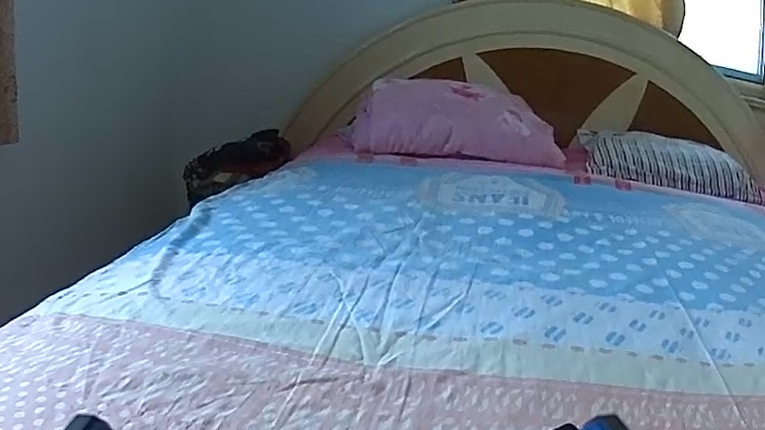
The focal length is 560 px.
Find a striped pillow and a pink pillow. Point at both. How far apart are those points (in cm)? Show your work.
Striped pillow: at (653, 160), depth: about 149.9 cm
Pink pillow: at (427, 118), depth: about 152.4 cm
Difference in the image plane: about 72.6 cm
Depth difference = 152.4 - 149.9 = 2.5 cm
Distance = sqrt(difference in the image plane^2 + depth difference^2) = sqrt(72.6^2 + 2.5^2) = 72.6 cm
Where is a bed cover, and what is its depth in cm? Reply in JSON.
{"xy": [341, 315], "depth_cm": 64.8}
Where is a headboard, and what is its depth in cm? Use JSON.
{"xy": [587, 65], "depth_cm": 172.9}
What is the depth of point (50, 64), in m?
1.42
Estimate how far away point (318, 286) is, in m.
0.72
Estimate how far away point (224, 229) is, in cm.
93.8
